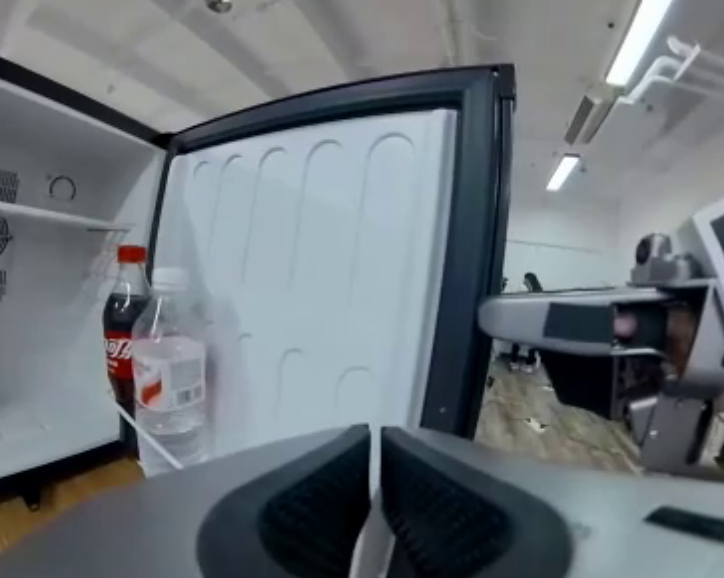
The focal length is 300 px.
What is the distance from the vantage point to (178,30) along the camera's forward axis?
255.8cm

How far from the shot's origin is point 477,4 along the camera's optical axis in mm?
1870

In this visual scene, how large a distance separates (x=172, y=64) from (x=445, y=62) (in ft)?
11.878

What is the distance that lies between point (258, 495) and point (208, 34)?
4444 mm

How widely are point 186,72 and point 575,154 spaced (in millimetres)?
5629

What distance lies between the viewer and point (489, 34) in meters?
2.196

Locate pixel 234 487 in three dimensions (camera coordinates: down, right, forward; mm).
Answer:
(50, -32, 66)

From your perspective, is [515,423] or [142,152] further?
[515,423]

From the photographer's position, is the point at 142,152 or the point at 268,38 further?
the point at 268,38

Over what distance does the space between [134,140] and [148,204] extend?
8.8cm

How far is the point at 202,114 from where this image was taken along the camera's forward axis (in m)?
4.561

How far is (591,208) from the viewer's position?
4886 millimetres

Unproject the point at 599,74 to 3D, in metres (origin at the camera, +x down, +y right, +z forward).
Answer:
(-2.217, 2.443, 2.191)

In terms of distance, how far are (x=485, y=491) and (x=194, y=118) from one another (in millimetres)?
6241

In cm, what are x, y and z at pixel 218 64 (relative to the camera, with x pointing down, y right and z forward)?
(-301.8, -197.2, 329.6)

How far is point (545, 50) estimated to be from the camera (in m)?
2.172

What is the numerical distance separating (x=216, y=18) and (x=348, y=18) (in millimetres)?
1503

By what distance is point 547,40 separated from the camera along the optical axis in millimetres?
2035

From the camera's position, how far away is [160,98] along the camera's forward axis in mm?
3821

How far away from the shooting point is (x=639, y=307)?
0.397 ft
